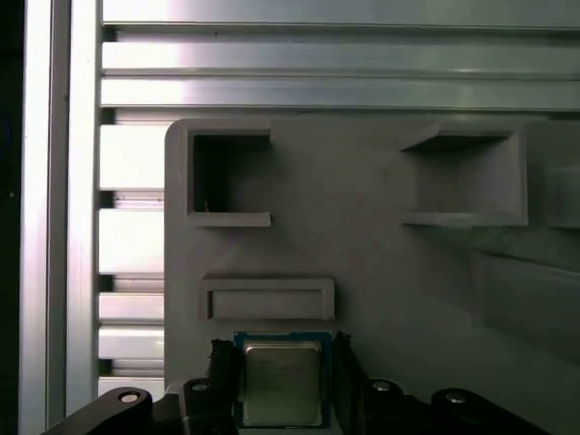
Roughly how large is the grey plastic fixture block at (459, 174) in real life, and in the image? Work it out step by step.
Physical span ≈ 4.7 cm
Edges: (415, 174), (526, 174)
Apparent span = 526 − 415 = 111 px
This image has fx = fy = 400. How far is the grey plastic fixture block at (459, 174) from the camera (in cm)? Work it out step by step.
Distance from the camera = focal length × physical span ÷ apparent span = 400 × 4.7 ÷ 111 = 16.9 cm
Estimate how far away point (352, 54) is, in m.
0.191
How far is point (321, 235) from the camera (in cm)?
18.2
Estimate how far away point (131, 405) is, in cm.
9.7
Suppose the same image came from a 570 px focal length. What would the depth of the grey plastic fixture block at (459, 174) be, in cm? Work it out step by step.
Distance from the camera = focal length × physical span ÷ apparent span = 570 × 4.7 ÷ 111 = 24.1 cm
